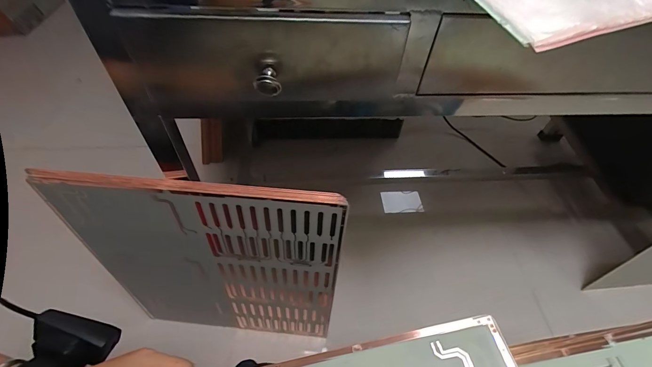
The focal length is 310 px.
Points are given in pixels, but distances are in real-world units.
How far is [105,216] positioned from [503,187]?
1039mm

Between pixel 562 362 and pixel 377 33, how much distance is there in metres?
0.350

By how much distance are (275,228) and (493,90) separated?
1.099 feet

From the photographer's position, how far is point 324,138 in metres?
1.181

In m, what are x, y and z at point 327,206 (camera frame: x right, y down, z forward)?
(0.002, 0.031, 0.418)

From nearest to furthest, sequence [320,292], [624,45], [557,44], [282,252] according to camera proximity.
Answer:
[557,44], [624,45], [282,252], [320,292]

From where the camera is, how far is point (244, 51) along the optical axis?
0.290 m

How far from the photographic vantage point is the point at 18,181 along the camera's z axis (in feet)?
1.363

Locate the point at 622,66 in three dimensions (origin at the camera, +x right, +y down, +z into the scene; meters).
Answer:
(0.323, -0.128, 0.336)

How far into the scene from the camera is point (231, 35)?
0.886ft

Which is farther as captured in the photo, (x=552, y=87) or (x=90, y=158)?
(x=90, y=158)

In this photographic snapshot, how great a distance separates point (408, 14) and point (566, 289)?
0.927 meters

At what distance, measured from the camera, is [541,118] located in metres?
1.192

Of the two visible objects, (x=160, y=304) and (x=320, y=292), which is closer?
(x=320, y=292)

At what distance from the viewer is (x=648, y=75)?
1.147ft

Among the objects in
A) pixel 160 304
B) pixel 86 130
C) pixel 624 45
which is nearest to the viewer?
pixel 624 45

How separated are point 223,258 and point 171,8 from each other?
0.385m

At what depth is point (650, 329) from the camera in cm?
31.4

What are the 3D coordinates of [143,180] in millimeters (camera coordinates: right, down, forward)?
(-245, -4, 413)

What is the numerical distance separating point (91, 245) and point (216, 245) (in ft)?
0.721

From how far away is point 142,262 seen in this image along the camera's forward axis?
558 millimetres

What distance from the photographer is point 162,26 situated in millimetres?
261

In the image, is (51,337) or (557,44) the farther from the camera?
(51,337)
